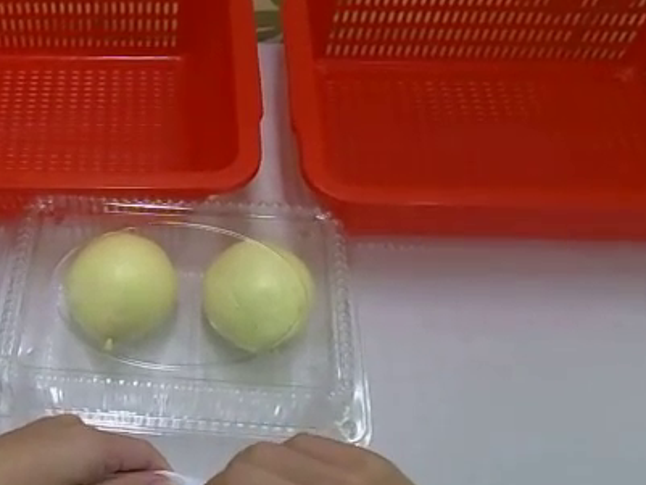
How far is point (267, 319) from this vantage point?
48.0cm

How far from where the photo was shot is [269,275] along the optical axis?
48.2cm

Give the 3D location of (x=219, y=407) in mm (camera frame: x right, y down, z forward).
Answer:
(-65, 119, 498)

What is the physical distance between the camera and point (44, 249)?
19.73 inches

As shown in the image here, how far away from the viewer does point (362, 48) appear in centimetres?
69.7

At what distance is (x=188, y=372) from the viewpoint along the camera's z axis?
1.725 ft

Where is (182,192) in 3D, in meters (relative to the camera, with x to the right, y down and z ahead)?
(-0.090, -0.036, 0.498)

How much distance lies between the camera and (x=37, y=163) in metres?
0.589

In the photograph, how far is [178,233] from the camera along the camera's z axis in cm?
59.8

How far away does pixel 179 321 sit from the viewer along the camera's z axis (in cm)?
53.1

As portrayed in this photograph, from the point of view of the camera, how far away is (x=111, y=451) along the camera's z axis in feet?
1.232
